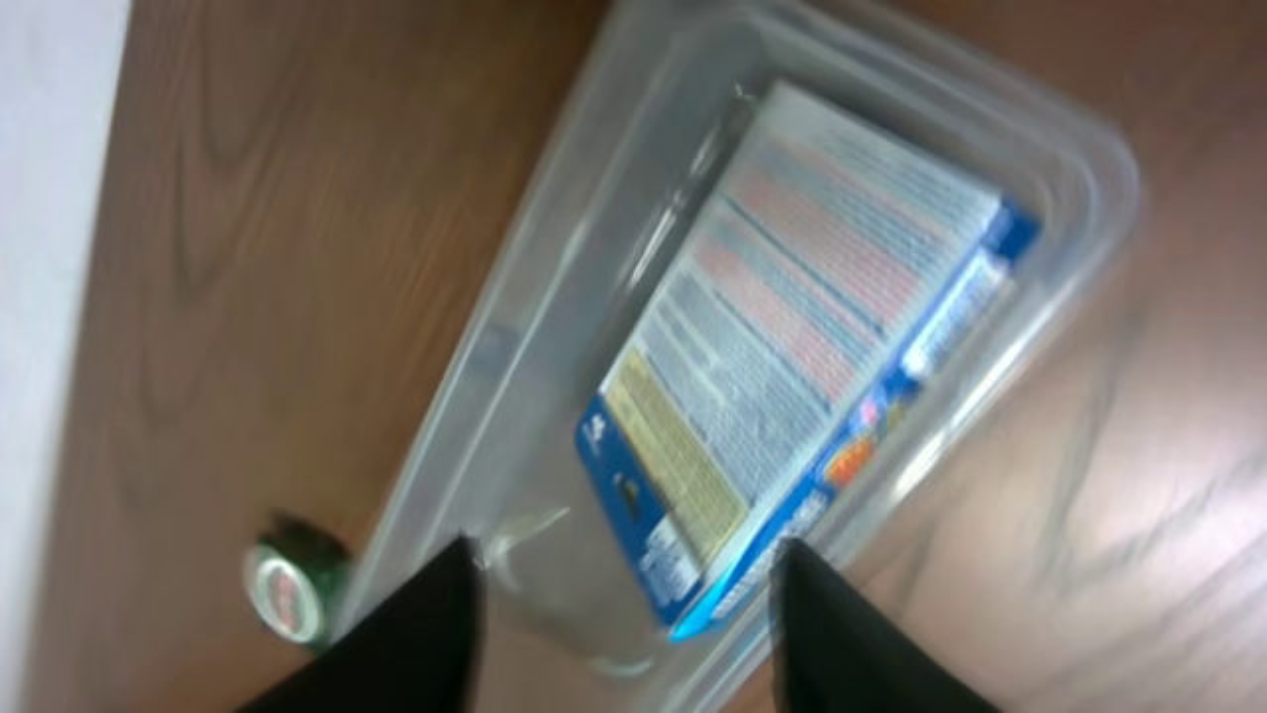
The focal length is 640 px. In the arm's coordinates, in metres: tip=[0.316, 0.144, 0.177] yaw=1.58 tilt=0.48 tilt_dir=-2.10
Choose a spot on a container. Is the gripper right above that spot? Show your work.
Container: at (693, 56)
Going straight down, the gripper lands at: (790, 395)
Error right in the picture ≈ -0.057 m
Error up in the picture ≈ 0.123 m
Picture right, in the arm's axes = (cos(yaw), sin(yaw)) = (cos(1.58), sin(1.58)) = (-0.009, 1.000)
Picture up, in the arm's axes = (-sin(yaw), cos(yaw)) = (-1.000, -0.009)
Move = error right × picture right + error up × picture up = -0.057 × (-0.009, 1.000) + 0.123 × (-1.000, -0.009) = (-0.122, -0.058) m
New position = tip + move = (0.316, 0.144) + (-0.122, -0.058) = (0.194, 0.086) m
Distance to move = √((-0.122)² + (-0.058)²) = 0.135 m
Lined up (within 0.02 m)? 0.135 ≥ 0.02, so no
